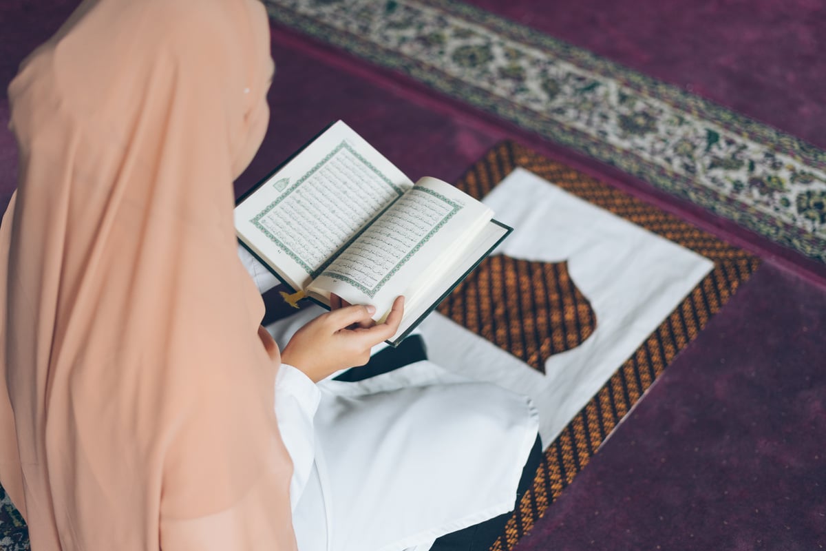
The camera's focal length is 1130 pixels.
length estimate for the hardcover book at 363,230	1 ft
